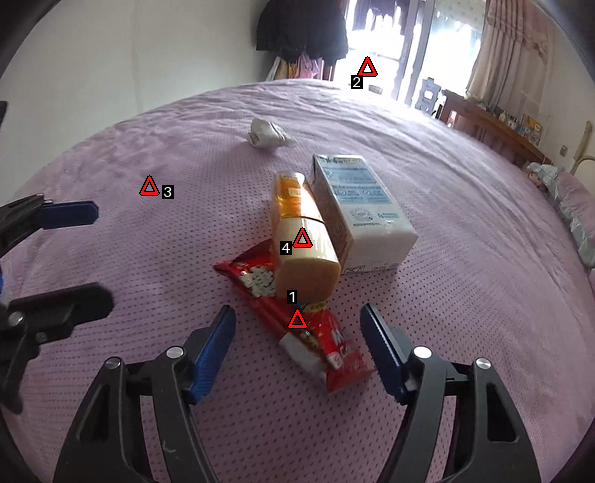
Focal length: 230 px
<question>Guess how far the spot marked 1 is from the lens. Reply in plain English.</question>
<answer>4.3 inches or so.</answer>
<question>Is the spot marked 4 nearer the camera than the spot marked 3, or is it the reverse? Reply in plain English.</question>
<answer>It's the spot marked 4.</answer>
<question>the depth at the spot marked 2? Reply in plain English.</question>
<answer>Maybe 69.3 inches.</answer>
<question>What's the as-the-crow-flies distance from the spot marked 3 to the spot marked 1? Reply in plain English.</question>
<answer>Roughly 8.3 inches.</answer>
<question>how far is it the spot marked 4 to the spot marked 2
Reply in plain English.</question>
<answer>Looks like 103.6 inches.</answer>
